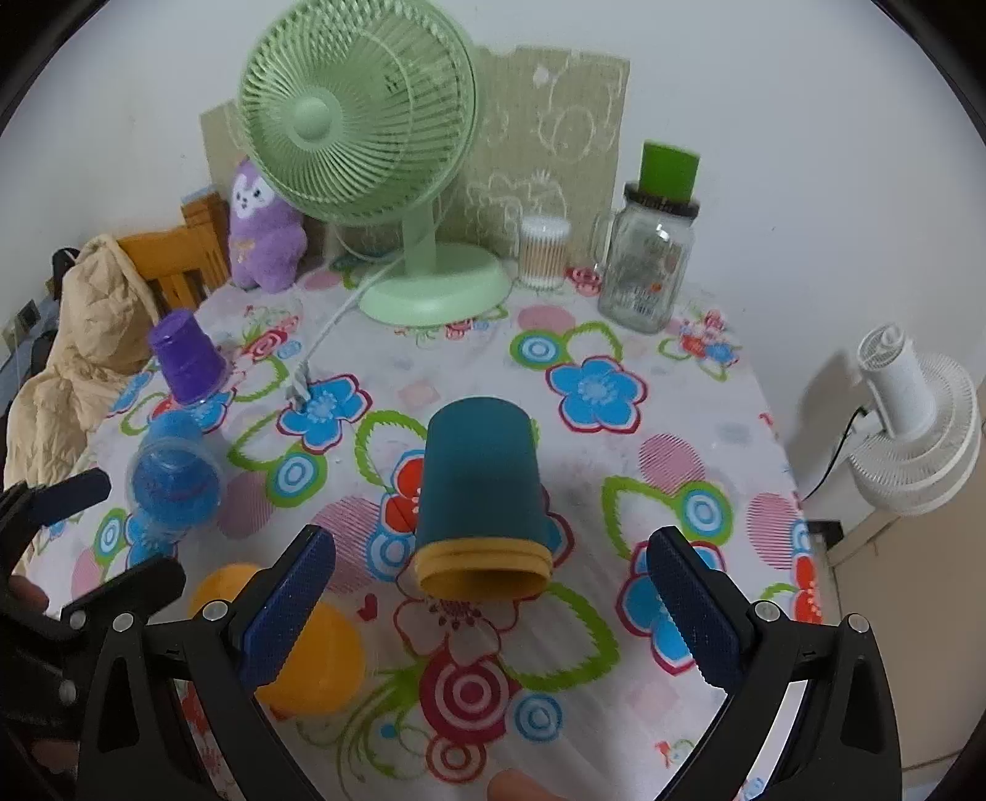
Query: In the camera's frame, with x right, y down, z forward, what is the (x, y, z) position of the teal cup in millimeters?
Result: (-6, 28, 180)
